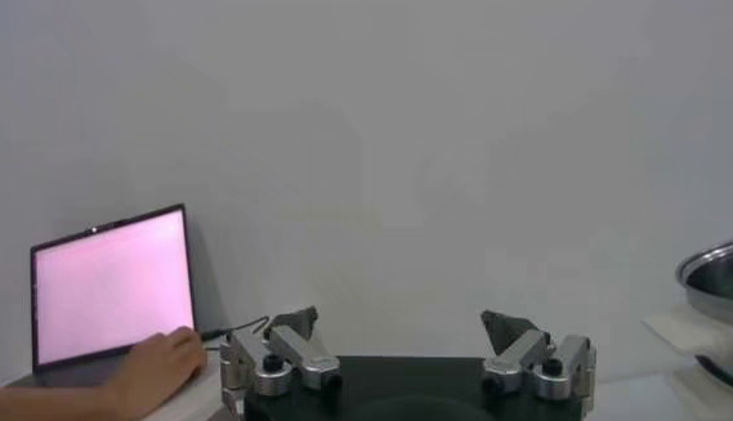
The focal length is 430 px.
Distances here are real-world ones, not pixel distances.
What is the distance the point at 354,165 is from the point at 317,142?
0.076 metres

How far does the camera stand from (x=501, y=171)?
65.2cm

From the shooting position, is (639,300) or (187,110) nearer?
(639,300)

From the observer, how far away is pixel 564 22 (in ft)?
2.010

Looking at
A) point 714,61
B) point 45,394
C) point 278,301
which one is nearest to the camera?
point 45,394

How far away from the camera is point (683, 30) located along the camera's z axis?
0.575 metres

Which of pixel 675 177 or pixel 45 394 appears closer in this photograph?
pixel 45 394

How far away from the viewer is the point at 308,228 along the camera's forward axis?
738 millimetres

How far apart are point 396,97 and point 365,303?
0.346 metres

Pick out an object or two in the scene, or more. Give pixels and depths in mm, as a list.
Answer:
- laptop (110, 283): 781 mm

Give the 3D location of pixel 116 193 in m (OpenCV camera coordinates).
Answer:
(-0.481, -0.032, 0.832)

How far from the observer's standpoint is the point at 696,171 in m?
0.584

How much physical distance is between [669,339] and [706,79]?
1.451 feet

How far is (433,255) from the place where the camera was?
688mm

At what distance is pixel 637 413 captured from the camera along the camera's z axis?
21.17 inches

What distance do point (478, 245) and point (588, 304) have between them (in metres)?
0.188

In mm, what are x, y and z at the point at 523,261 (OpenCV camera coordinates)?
(246, 81, 653)

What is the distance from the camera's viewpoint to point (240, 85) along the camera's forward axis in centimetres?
75.1
